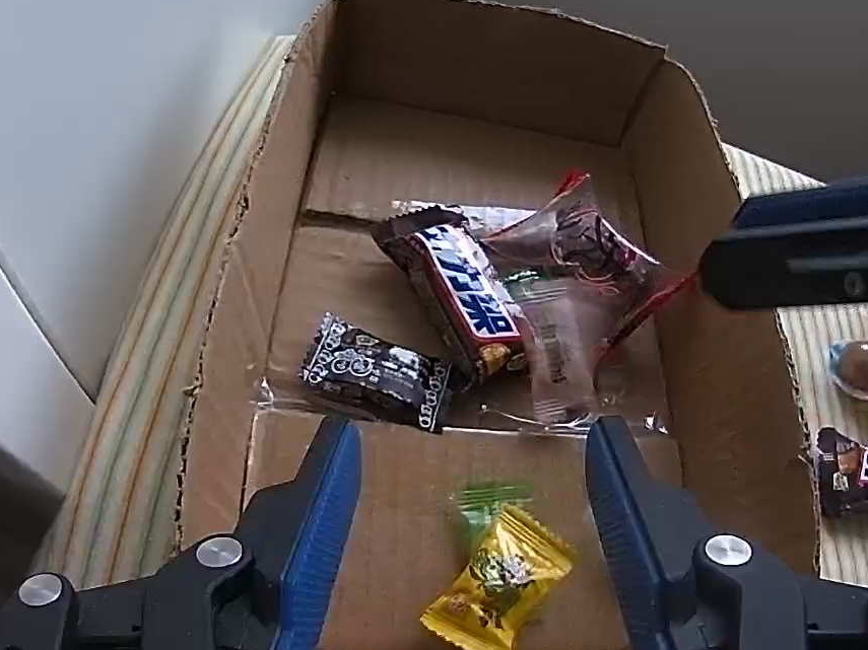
Suppose the wrist-camera picture is spun 180 degrees. Of the black patterned packet located at <375, 374> or the yellow candy located at <498, 587>, which ends up closer to the image's top?
the yellow candy

Suppose a hand passes sideways just in front of the lens, blocking the black patterned packet located at <375, 374> earlier than the pale pink sachet located at <559, 354>. From which side, right or left, did it enter?
left

Two claims: the black patterned packet located at <375, 374> is to the left of the pale pink sachet located at <559, 354>, or the black patterned packet located at <375, 374> is to the right of the pale pink sachet located at <559, 354>, from the camera's view. Which direction appears in the true claim: right or left?
left

To crop the yellow candy located at <498, 587> out of the photo while keeping the black patterned packet located at <375, 374>, which edge should you trim from: bottom or top?
bottom

